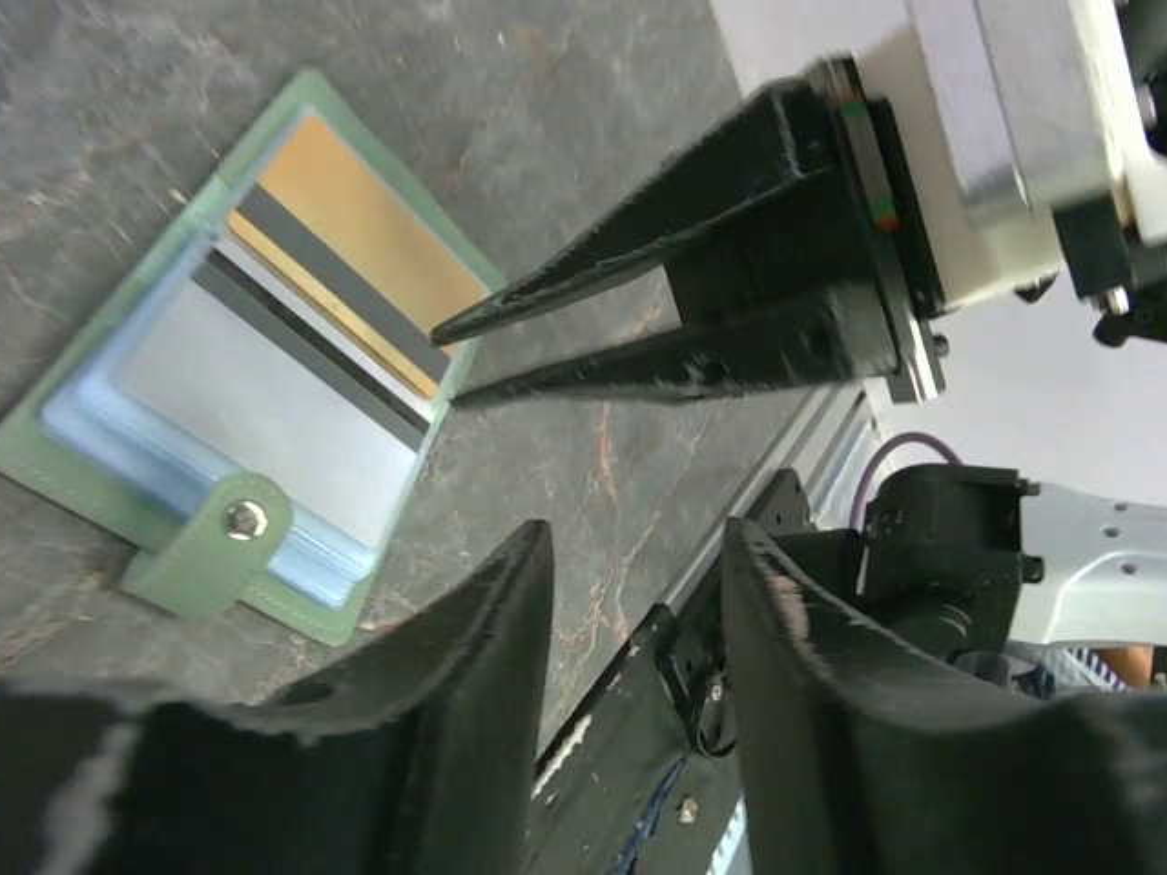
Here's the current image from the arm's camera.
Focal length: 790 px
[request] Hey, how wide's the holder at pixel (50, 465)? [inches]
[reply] 3.9in wide.
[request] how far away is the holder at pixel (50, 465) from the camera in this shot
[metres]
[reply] It's roughly 0.183m from the lens.
